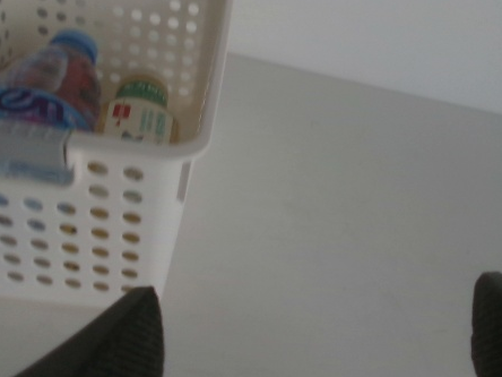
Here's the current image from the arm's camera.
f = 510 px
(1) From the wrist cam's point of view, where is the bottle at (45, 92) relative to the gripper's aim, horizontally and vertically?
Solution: left 161 millimetres / up 13 millimetres
